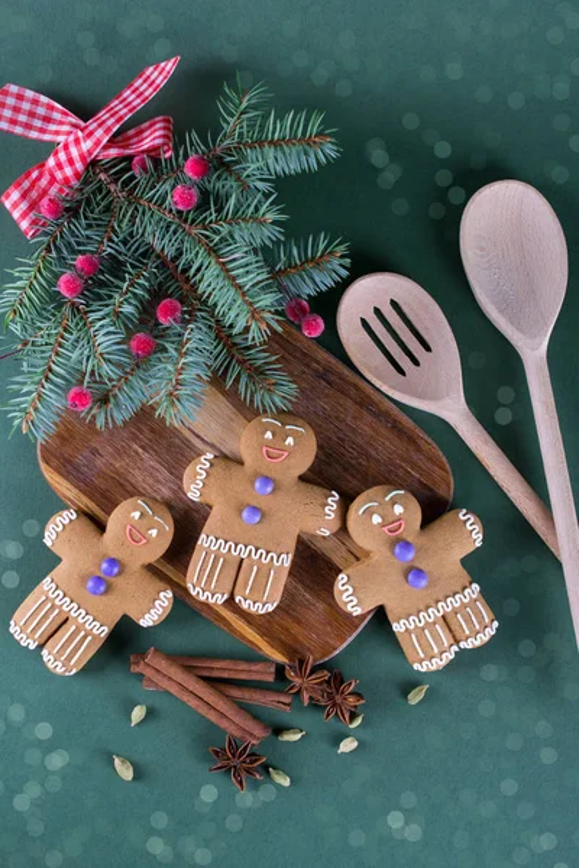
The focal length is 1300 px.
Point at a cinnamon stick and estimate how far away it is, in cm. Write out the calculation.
Position in the image: (242, 695)
Endpoints: (144, 680), (290, 700)
Apparent size = √((290 − 144)² + (700 − 680)²) = 147 px
True size ≈ 8.1 cm
Distance from the camera = focal length × true size ÷ apparent size = 1300 × 8.1 ÷ 147 = 71.6 cm
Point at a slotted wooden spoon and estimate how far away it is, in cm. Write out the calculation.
Position in the image: (424, 372)
Endpoints: (355, 282), (558, 554)
Apparent size = √((558 − 355)² + (554 − 282)²) = 339 px
True size ≈ 18.4 cm
Distance from the camera = focal length × true size ÷ apparent size = 1300 × 18.4 ÷ 339 = 70.6 cm
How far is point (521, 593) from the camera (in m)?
0.728
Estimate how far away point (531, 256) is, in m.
0.714
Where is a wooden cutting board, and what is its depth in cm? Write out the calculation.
Position in the image: (216, 430)
Endpoints: (48, 479), (450, 494)
Apparent size = √((450 − 48)² + (494 − 479)²) = 402 px
True size ≈ 21.8 cm
Distance from the camera = focal length × true size ÷ apparent size = 1300 × 21.8 ÷ 402 = 70.5 cm
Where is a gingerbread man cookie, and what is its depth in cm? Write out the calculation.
Position in the image: (256, 514)
Endpoints: (223, 602), (291, 415)
Apparent size = √((291 − 223)² + (602 − 415)²) = 199 px
True size ≈ 10.5 cm
Distance from the camera = focal length × true size ÷ apparent size = 1300 × 10.5 ÷ 199 = 68.6 cm
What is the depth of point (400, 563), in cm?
69.1
